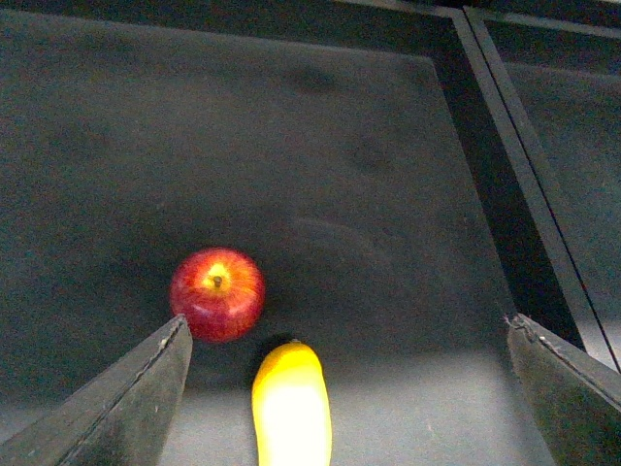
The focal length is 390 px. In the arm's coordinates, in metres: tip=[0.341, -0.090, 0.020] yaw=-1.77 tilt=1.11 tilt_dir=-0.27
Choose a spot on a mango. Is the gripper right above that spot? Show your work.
Mango: pixel (292, 409)
Where the gripper would land: (275, 428)
Gap right in the picture: about 0.012 m
Gap up in the picture: about 0.013 m
Picture right, in the arm's axes = (cos(yaw), sin(yaw)) = (cos(-1.77), sin(-1.77)) = (-0.198, -0.980)
Picture up, in the arm's axes = (-sin(yaw), cos(yaw)) = (0.980, -0.198)
Move = gap right * picture right + gap up * picture up = 0.012 * (-0.198, -0.980) + 0.013 * (0.980, -0.198) = (0.010, -0.014) m
Target = tip + move = (0.341, -0.090) + (0.010, -0.014) = (0.351, -0.104) m
Distance to move = sqrt(0.010^2 + (-0.014)^2) = 0.017 m
Lined up (within 0.02 m)? 0.017 < 0.02, so yes
